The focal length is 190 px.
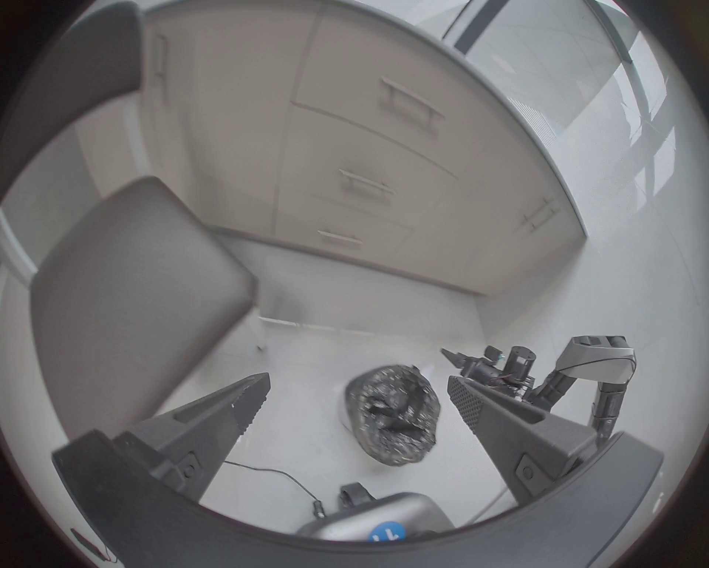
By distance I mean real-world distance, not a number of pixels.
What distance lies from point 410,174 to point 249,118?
0.41 meters

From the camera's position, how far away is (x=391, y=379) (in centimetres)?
43.4

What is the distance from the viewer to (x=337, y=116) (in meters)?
0.33

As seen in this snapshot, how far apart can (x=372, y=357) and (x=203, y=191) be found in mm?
813

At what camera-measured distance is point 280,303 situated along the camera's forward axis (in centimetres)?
67.3

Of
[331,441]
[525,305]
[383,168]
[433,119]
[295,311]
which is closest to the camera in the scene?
[433,119]

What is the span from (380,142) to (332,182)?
163 millimetres

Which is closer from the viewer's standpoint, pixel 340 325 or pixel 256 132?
pixel 256 132

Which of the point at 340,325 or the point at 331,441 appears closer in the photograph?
the point at 331,441

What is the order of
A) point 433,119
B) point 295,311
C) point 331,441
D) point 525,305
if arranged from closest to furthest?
1. point 433,119
2. point 331,441
3. point 295,311
4. point 525,305

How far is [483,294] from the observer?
1109 mm

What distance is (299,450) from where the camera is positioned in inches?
18.06

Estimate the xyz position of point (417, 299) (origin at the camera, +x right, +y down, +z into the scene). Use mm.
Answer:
(322, 82, 956)

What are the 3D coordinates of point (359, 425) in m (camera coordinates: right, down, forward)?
(0.011, 0.314, 0.366)

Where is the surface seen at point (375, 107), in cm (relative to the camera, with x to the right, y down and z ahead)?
(4.3, -36.6, 31.0)

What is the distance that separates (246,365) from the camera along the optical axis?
20.85 inches

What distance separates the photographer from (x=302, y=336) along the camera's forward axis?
0.65 metres

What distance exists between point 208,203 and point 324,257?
1.658 feet

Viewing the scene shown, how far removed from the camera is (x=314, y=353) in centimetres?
63.5

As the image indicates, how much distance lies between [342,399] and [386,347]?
0.27 meters

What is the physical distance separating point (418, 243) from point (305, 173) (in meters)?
0.46

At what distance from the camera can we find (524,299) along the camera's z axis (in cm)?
84.2

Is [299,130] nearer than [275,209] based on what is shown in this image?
Yes
